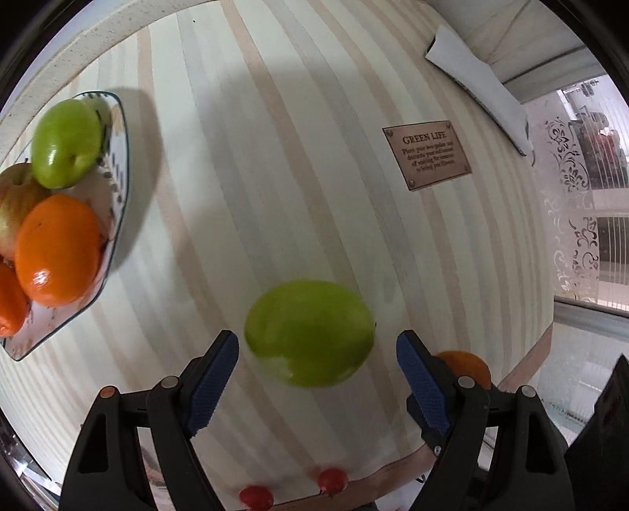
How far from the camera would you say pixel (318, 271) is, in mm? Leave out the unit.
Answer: 165
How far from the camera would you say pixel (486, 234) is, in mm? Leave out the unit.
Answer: 198
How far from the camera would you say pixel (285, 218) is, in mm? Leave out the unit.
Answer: 159
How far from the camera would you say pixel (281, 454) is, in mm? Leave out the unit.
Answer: 167
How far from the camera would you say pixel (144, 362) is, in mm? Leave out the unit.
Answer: 141
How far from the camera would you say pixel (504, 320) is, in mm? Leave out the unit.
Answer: 214
